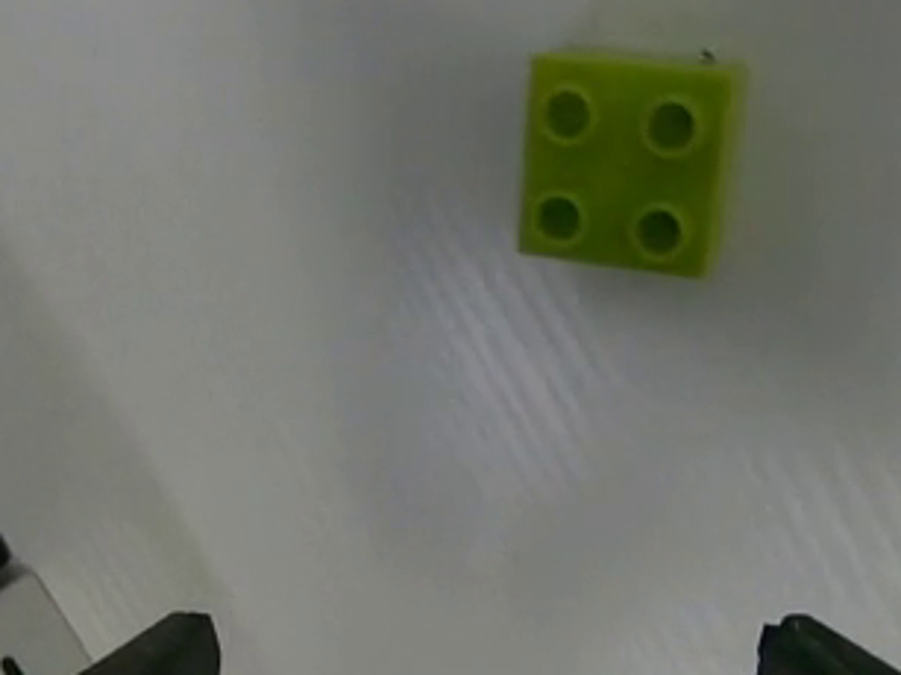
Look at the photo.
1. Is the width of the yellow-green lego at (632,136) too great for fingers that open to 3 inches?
no
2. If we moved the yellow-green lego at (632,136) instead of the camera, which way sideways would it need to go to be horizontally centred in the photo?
left
